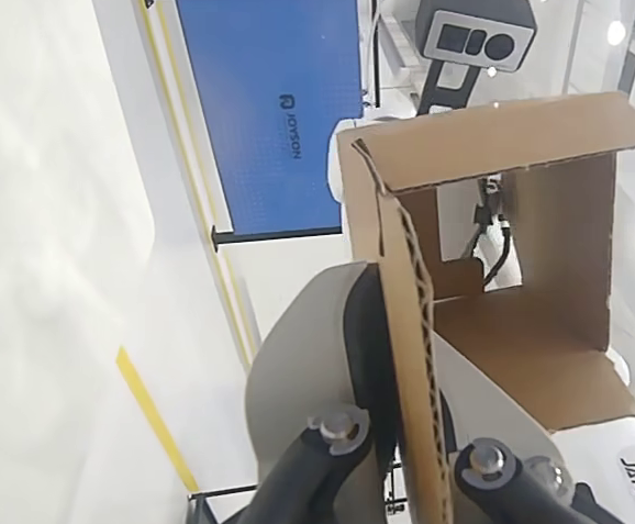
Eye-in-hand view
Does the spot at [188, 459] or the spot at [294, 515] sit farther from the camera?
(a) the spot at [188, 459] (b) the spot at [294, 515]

a

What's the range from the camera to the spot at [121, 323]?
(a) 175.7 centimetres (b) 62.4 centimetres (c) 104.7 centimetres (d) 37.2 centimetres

b

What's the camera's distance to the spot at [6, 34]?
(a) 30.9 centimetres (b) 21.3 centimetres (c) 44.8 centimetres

c

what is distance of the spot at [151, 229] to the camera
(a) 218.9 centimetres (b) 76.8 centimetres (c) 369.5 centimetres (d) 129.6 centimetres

b

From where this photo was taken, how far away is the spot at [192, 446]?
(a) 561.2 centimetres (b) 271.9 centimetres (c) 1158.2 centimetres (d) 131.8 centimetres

b

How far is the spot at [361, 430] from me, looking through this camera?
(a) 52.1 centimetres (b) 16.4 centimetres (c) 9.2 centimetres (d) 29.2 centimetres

c

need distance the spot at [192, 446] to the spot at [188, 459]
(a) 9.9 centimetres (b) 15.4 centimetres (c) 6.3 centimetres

a

